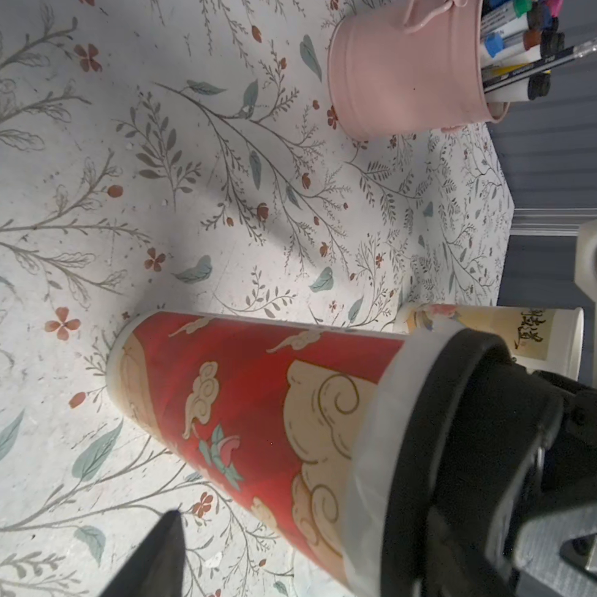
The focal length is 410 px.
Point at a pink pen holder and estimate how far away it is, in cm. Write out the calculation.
Position in the image: (405, 51)
Opposite edges: (327, 66), (478, 47)
Apparent size = sqrt((478 - 327)^2 + (66 - 47)^2) = 152 px
Real size ≈ 11.2 cm
Depth = focal length * real size / apparent size = 410 * 11.2 / 152 = 30.2 cm
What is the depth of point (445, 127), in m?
0.318
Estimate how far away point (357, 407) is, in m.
0.115
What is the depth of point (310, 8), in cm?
30.1
